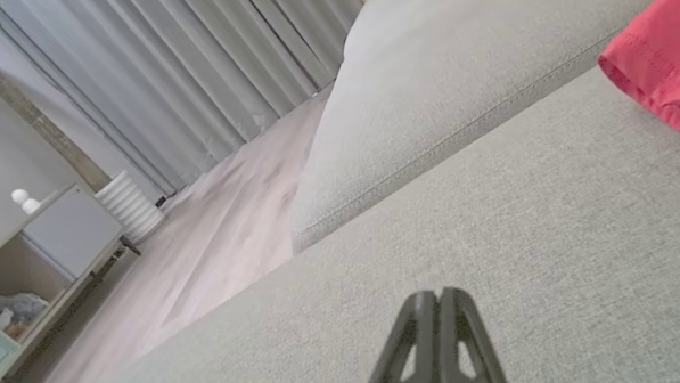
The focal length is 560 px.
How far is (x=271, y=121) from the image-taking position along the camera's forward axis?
156.66 inches

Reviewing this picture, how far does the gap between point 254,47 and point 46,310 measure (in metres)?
1.995

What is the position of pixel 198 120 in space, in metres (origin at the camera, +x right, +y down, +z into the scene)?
(-0.924, -0.460, 4.036)

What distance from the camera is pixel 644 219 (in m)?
0.218

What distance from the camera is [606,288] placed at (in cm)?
20.1

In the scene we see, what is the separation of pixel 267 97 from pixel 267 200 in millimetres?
1648

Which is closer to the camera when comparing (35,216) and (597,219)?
(597,219)

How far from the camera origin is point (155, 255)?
115.63 inches

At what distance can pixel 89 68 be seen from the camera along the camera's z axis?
397.9 centimetres

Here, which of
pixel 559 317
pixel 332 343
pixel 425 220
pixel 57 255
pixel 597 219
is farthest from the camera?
pixel 57 255

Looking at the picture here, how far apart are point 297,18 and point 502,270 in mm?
3632

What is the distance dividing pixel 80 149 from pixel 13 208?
529mm

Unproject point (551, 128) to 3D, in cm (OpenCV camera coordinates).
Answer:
(13.3, -4.1, 34.6)

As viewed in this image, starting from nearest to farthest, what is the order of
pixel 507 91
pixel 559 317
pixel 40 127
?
pixel 559 317, pixel 507 91, pixel 40 127

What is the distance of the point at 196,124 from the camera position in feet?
13.290

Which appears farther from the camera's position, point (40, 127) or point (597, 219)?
point (40, 127)

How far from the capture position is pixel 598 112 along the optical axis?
32.4cm

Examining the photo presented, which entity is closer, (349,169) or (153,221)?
(349,169)

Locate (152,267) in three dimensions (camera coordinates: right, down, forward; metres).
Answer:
(-0.878, 0.367, 2.799)

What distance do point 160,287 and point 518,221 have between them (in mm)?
2289

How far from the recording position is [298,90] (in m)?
3.871

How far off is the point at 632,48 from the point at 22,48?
434.4cm

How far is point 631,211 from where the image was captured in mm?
226
